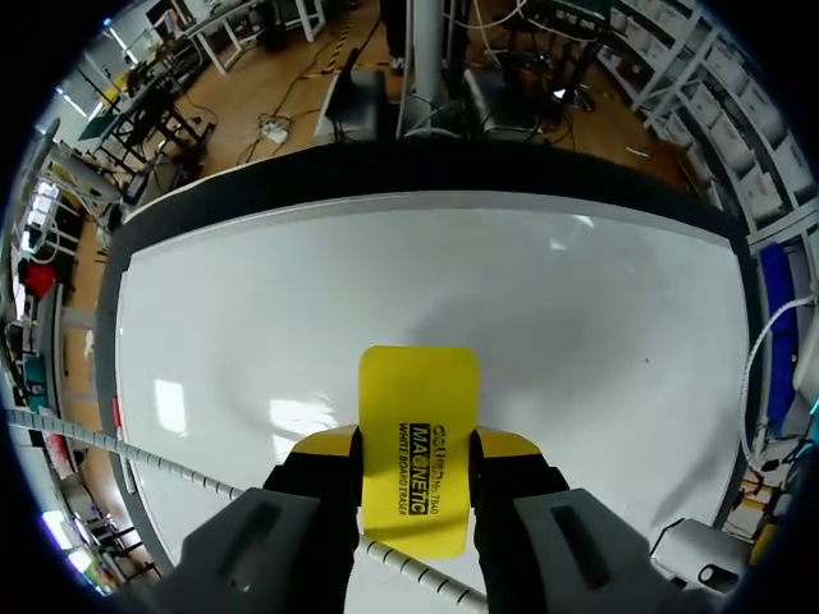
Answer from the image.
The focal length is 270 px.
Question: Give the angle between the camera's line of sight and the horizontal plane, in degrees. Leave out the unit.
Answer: 79

